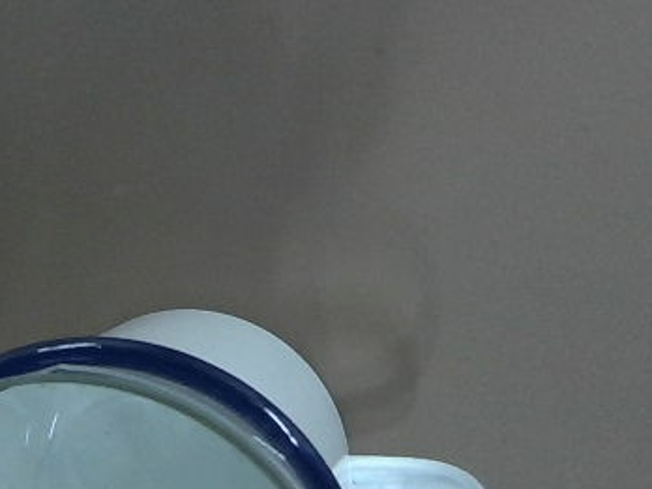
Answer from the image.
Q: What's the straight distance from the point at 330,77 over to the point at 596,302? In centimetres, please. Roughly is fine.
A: 10 cm.
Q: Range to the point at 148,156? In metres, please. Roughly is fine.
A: 0.27 m.
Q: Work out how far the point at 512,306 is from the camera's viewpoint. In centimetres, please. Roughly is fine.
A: 27 cm.
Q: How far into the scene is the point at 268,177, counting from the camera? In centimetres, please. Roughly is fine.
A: 27 cm.
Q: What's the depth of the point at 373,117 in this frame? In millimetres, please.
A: 266 mm.
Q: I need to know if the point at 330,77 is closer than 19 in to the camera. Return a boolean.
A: True
